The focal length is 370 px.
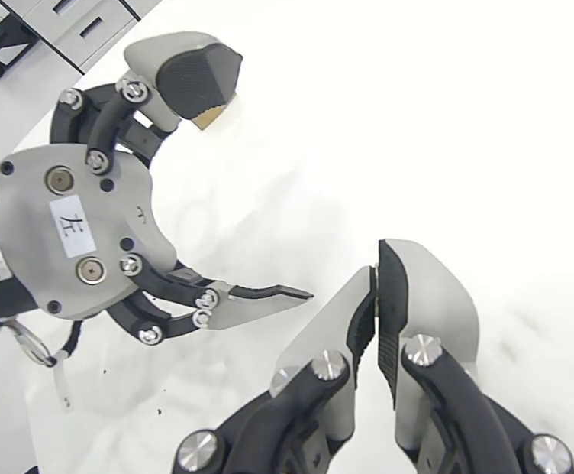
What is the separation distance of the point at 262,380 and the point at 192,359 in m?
0.061

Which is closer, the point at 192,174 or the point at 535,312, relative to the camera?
the point at 535,312

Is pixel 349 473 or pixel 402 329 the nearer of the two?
pixel 402 329

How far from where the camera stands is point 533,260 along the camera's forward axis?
0.156 meters

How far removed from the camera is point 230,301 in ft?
0.613

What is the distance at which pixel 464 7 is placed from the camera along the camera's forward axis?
0.242 m

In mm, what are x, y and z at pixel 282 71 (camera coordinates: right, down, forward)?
(-1, -141, 322)

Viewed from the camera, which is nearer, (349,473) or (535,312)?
(535,312)

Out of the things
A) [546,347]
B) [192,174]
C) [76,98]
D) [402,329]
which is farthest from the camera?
[192,174]

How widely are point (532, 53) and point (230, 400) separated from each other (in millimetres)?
282

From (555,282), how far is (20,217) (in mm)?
236

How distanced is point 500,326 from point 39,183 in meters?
0.212

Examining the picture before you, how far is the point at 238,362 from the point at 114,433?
0.390 ft

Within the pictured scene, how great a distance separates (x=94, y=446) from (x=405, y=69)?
354 millimetres

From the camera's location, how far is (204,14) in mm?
446

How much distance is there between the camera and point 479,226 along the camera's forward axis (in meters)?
0.177

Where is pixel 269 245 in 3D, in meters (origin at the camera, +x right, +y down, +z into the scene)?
(-0.009, 0.006, 0.253)

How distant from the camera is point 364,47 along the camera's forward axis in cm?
28.0

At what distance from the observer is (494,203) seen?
6.98 inches

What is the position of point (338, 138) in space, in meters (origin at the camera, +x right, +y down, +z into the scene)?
(0.038, -0.069, 0.257)

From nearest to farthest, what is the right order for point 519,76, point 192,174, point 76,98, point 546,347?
point 546,347 < point 76,98 < point 519,76 < point 192,174

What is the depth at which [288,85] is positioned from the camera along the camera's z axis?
12.19 inches

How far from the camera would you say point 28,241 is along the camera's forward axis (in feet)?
0.546
